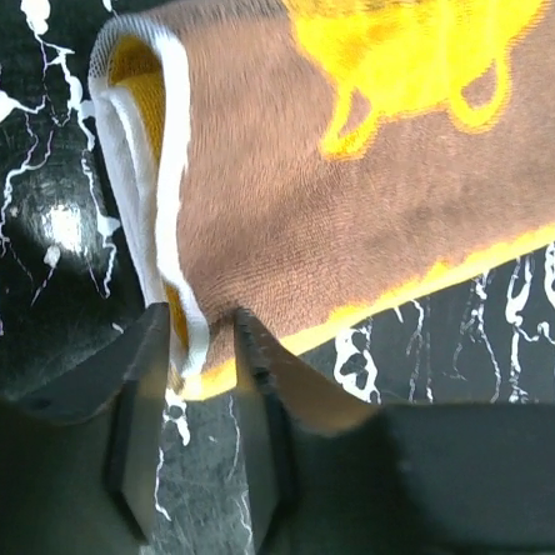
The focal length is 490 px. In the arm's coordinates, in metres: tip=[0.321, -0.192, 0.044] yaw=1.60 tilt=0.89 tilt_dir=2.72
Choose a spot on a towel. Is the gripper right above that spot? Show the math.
Towel: at (335, 145)
Spot straight below the gripper: (201, 322)
Offset right in the image ≈ 0.055 m
Offset up in the image ≈ 0.057 m
Image right, in the arm's axes = (cos(yaw), sin(yaw)) = (cos(1.60), sin(1.60)) = (-0.029, 1.000)
Image up, in the arm's axes = (-sin(yaw), cos(yaw)) = (-1.000, -0.029)
Move = offset right × image right + offset up × image up = 0.055 × (-0.029, 1.000) + 0.057 × (-1.000, -0.029) = (-0.059, 0.053) m
Target = tip + move = (0.321, -0.192) + (-0.059, 0.053) = (0.262, -0.139) m
Distance to move = √((-0.059)² + 0.053²) = 0.079 m
Lined up (within 0.02 m)? 0.079 ≥ 0.02, so no
